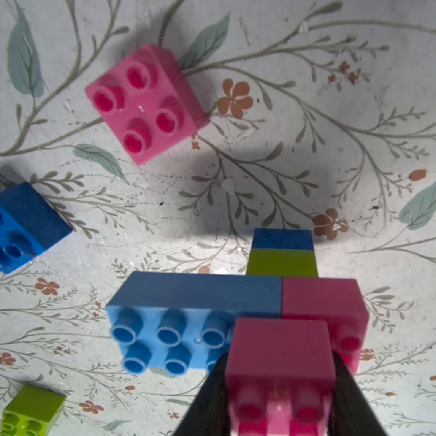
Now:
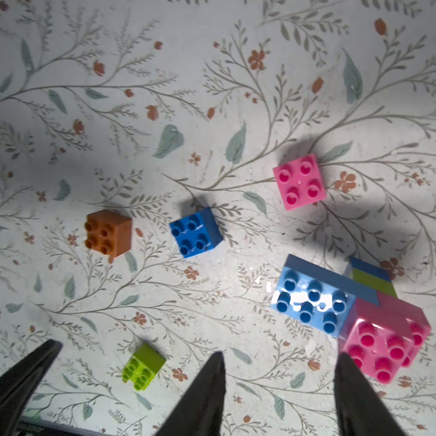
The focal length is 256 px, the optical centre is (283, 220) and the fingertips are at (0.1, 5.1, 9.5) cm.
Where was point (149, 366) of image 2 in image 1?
[34, 416]
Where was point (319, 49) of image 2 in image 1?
out of view
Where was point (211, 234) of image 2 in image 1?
[43, 227]
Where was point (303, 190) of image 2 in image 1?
[152, 122]
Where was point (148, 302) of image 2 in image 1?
[4, 336]
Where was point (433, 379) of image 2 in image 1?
[399, 345]
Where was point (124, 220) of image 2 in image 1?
out of view
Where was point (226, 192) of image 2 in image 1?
[44, 152]
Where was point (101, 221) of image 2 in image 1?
out of view
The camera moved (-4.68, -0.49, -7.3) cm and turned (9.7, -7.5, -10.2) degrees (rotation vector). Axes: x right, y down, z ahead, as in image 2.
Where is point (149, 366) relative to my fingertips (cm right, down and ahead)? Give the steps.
Match in image 1: (34, 416)
Lens distortion: small
Corrected for the turn = (34, 416) rotated by (-9.7, 7.5, 10.2) degrees = (32, 415)
Shift in x = 32 − 149 = -117 px
Pixels from centre = 32 − 283 = -251 px
Depth = (focal length × move right − pixels from centre × move ahead) / shift = (256 × (-4.68) − (-251) × (-7.3)) / (-117) = (-1198.08 − 1832.3) / (-117) = -3030.38 / (-117) = 25.9 cm
Right of the camera ≈ -13.6 cm
Down from the camera ≈ 13.8 cm
From the fingertips = (right, down, depth) − fingertips = (-13.6, 13.8, 25.9) − (0.1, 5.1, 9.5) = (-13.7, 8.7, 16.4) cm
Would closing now pinch that exact spot? no
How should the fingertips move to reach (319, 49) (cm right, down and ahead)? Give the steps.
Match in image 1: out of view, so can't triangulate
Depth ≈ 17.7 cm
Right of the camera ≈ 2.5 cm
Down from the camera ≈ -11.1 cm
From the fingertips = (right, down, depth) − fingertips = (2.5, -11.1, 17.7) − (0.1, 5.1, 9.5) = (2.4, -16.2, 8.2) cm
Would closing now pinch that exact spot? no
